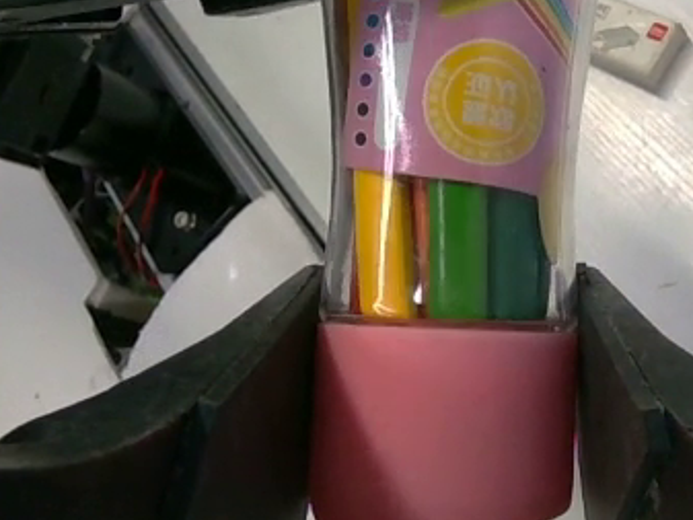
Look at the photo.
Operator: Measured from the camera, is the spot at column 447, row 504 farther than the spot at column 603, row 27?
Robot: nope
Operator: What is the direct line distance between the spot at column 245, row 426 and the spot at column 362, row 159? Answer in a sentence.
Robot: In the real scene, the spot at column 245, row 426 and the spot at column 362, row 159 are separated by 45mm, point to point.
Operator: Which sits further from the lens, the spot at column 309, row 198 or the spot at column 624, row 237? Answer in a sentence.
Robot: Of the spot at column 624, row 237 and the spot at column 309, row 198, the one farther from the camera is the spot at column 309, row 198.
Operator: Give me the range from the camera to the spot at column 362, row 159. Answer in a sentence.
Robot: Along the camera's viewing axis, the spot at column 362, row 159 is 125mm out.
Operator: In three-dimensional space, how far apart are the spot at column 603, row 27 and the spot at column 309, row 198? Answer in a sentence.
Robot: The spot at column 309, row 198 lies at a distance from the spot at column 603, row 27 of about 189mm.
